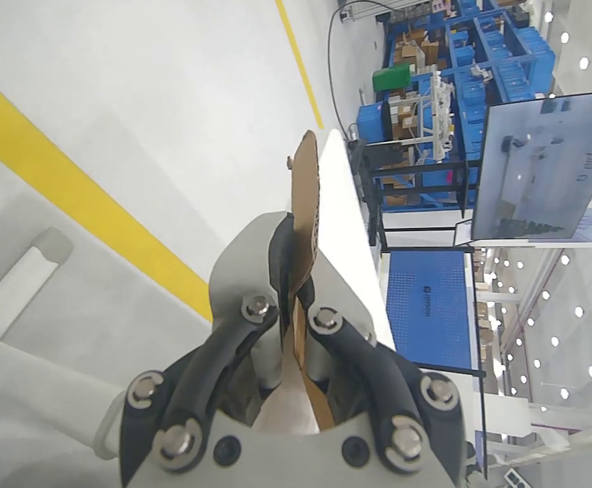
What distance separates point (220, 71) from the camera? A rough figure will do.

1.1 m

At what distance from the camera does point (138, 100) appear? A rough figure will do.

0.8 m

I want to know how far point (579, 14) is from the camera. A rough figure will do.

4.4 m

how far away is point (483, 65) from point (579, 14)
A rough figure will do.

2.8 m

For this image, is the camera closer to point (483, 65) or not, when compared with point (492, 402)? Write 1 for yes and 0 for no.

1

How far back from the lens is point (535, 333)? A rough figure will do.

5.2 m

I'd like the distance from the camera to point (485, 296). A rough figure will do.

4.5 m

